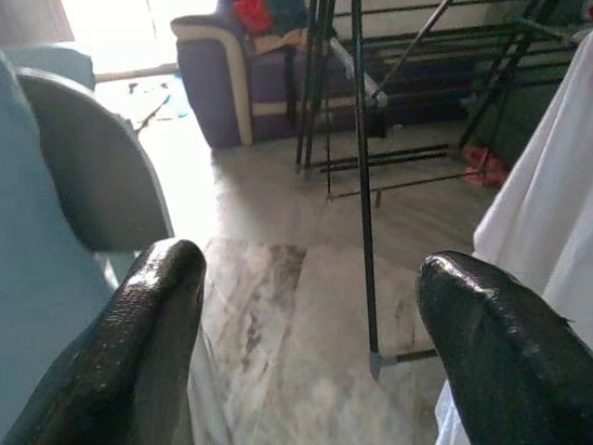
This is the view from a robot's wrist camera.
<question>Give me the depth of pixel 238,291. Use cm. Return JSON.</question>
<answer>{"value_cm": 115}</answer>
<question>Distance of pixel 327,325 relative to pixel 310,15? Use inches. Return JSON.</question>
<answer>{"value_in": 29}</answer>
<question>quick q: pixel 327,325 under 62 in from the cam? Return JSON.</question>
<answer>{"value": true}</answer>
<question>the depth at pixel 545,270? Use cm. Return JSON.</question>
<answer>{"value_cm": 43}</answer>
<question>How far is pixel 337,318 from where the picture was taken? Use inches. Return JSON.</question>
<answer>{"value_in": 42}</answer>
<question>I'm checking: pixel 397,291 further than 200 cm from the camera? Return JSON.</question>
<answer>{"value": false}</answer>
